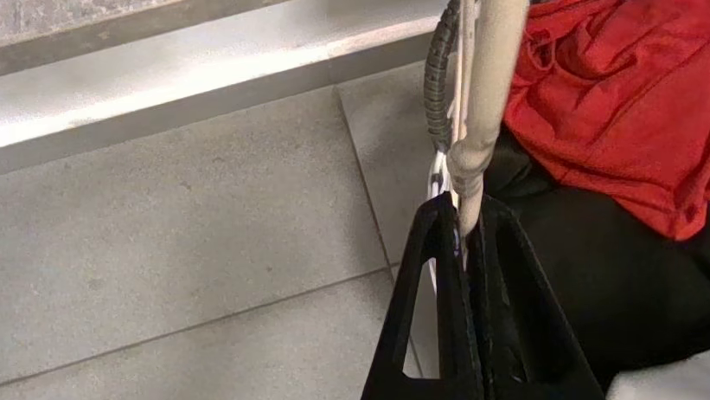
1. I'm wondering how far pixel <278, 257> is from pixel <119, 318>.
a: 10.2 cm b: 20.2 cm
b
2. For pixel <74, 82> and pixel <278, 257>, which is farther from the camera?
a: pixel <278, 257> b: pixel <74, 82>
a
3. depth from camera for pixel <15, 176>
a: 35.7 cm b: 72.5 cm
b
